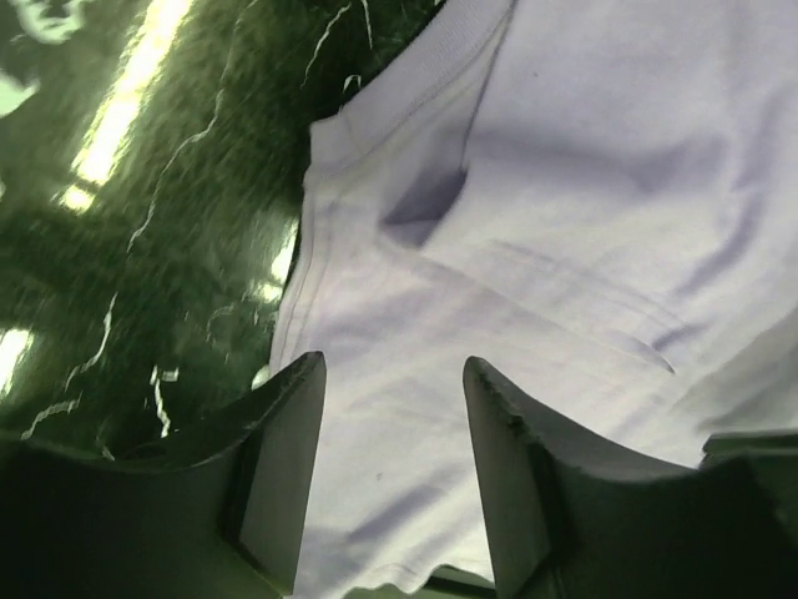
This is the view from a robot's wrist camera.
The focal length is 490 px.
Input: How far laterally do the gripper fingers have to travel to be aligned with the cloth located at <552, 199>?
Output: I'd say 6.3 centimetres to the right.
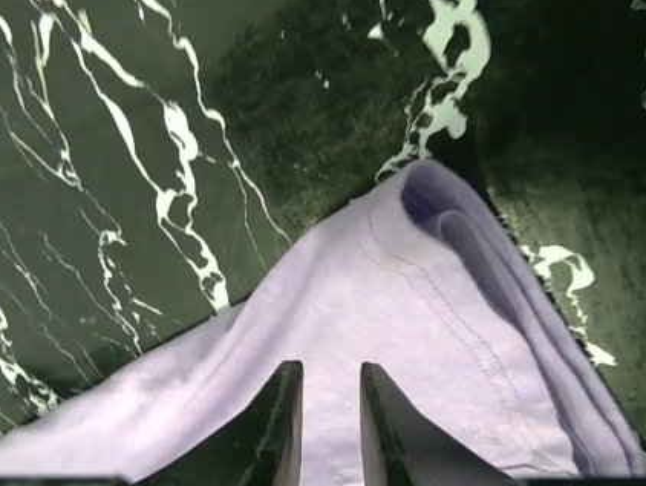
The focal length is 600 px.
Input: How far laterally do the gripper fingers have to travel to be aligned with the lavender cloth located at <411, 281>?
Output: I'd say 2.5 centimetres to the right.
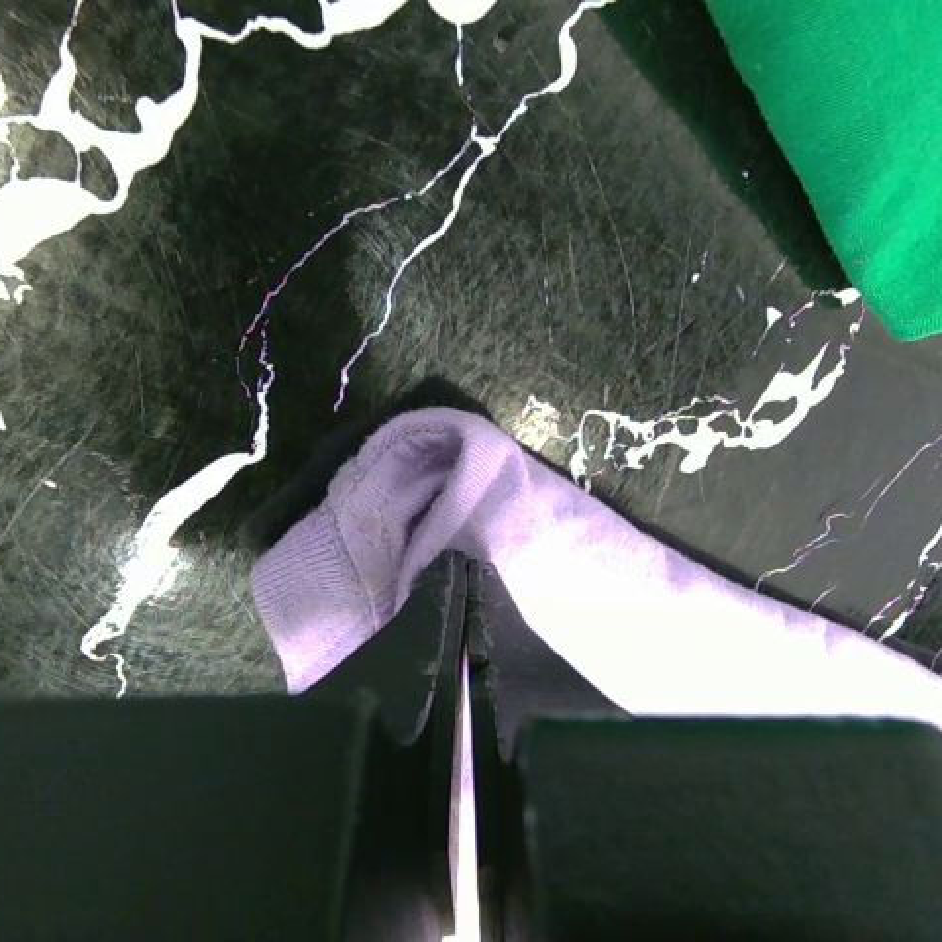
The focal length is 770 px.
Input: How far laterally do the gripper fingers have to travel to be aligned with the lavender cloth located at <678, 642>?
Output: I'd say 4.9 centimetres to the right.
